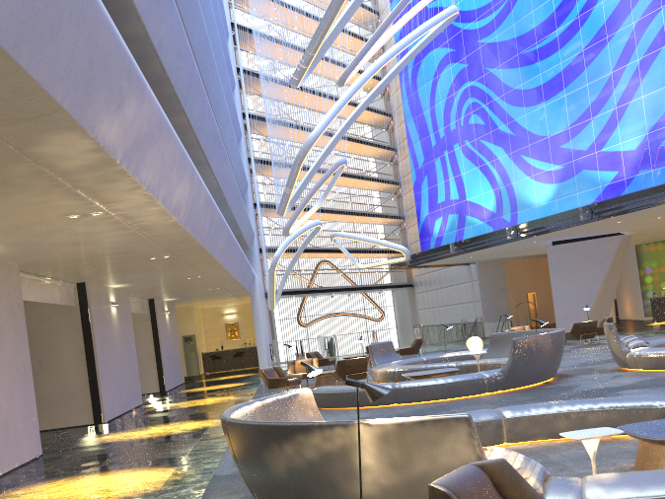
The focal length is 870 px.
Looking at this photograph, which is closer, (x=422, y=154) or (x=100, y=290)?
(x=100, y=290)

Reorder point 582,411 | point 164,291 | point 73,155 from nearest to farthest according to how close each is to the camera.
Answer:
point 73,155 < point 582,411 < point 164,291

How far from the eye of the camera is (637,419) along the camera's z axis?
376 inches

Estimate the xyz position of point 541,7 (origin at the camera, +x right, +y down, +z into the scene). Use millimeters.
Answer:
(8229, -9518, 35889)

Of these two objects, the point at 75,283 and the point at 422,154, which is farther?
the point at 422,154

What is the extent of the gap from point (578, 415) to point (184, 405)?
1515 cm

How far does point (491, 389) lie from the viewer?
1618 cm

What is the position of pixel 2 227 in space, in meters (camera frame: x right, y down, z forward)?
(-4.27, -0.29, 11.23)

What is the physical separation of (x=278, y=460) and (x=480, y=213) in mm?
35782

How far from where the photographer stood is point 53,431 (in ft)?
65.9

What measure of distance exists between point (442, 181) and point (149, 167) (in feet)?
117

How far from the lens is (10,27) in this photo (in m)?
5.02

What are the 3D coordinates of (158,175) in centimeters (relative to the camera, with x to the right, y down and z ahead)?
(-206, -88, 1041)

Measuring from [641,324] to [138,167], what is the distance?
108 feet

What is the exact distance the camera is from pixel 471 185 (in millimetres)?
42016

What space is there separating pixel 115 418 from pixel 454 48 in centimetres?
2736

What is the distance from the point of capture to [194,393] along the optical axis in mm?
27934

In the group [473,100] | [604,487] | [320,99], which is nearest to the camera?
[604,487]

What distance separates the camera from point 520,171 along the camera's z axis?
38.1 metres

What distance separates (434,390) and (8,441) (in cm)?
747

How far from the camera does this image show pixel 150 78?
16801mm

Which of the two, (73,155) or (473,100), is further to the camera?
(473,100)

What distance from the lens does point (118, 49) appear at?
726 cm
